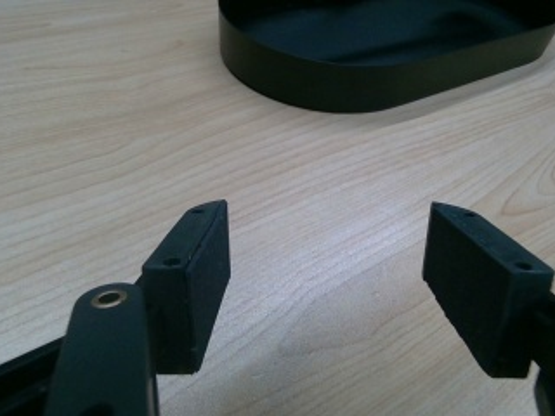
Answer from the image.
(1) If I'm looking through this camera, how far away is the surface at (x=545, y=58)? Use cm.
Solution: 29.8 cm
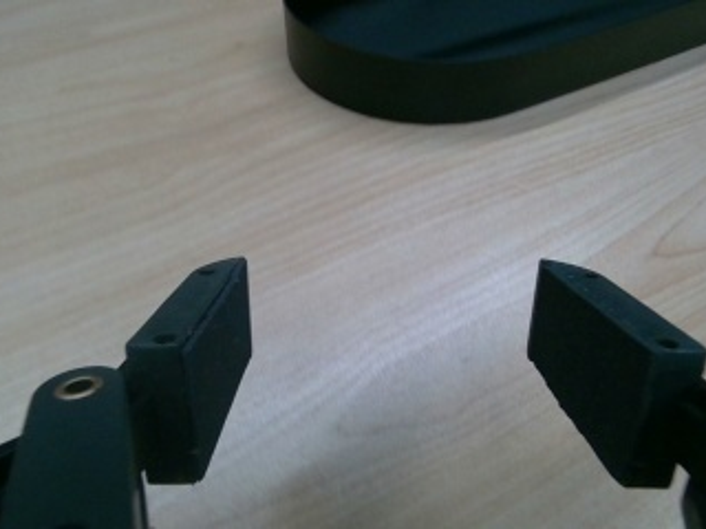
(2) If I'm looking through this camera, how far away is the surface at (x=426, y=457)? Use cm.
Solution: 12.8 cm
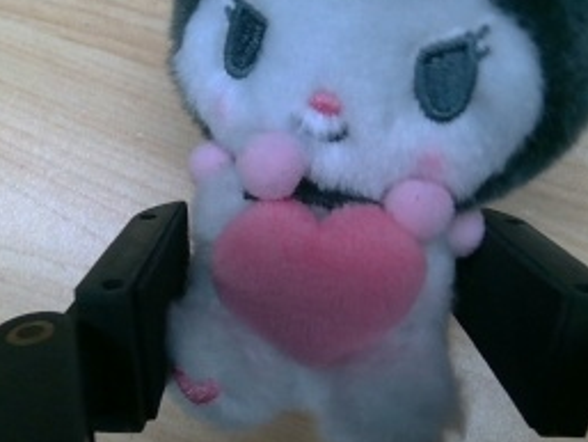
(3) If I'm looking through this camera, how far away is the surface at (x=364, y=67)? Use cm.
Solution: 6.4 cm
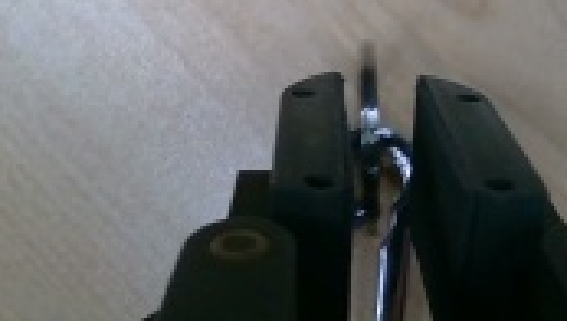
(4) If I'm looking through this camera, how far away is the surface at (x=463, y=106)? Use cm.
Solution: 9.0 cm
